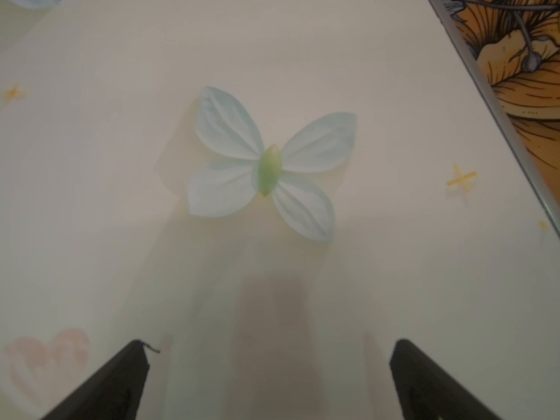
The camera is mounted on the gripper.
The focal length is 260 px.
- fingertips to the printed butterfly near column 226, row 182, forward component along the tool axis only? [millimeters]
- 76 mm
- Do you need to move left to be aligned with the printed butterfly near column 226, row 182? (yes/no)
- yes
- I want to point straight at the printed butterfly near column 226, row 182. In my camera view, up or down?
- up
